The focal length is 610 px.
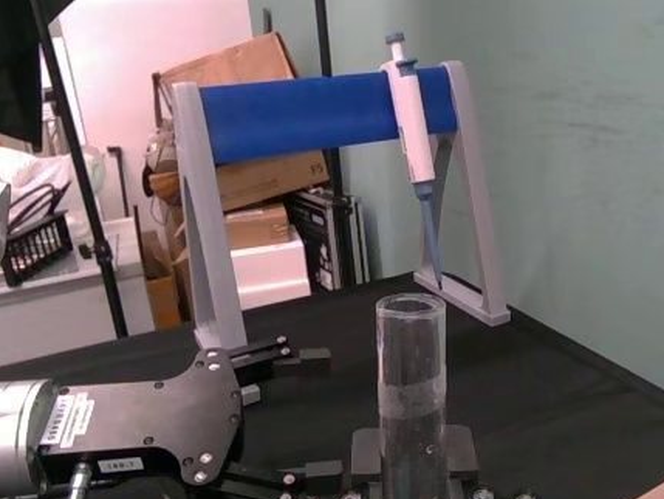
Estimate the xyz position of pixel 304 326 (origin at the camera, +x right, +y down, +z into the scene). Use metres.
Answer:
(-0.031, 0.087, 0.698)

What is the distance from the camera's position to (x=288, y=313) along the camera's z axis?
0.737m

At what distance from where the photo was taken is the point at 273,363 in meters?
0.363

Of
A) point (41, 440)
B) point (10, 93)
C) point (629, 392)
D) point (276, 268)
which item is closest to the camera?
point (41, 440)

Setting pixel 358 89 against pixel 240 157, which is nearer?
pixel 240 157

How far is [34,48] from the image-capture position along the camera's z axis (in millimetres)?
1090

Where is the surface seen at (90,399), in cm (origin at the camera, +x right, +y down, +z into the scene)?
(-12.7, 7.9, 33.3)

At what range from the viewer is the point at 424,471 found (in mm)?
153

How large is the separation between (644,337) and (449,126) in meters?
0.490

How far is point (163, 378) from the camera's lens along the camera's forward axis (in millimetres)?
612

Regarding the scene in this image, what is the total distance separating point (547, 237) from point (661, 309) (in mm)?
250

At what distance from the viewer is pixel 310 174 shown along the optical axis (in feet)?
6.143

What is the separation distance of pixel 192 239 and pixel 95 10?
2.213 meters

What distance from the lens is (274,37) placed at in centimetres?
173.3

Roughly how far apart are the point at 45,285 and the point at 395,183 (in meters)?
0.845

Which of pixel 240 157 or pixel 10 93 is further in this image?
pixel 10 93

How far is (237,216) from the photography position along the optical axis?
179.2cm

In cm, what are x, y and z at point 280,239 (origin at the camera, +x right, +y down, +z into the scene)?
(-14.7, -3.0, 179.9)

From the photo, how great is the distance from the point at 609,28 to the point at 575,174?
0.226 metres

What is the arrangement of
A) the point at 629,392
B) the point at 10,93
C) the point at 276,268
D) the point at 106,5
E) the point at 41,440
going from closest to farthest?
the point at 41,440 < the point at 629,392 < the point at 10,93 < the point at 276,268 < the point at 106,5

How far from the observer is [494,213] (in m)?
1.167

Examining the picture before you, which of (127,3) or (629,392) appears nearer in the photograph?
(629,392)

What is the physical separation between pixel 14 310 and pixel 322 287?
87.4 centimetres
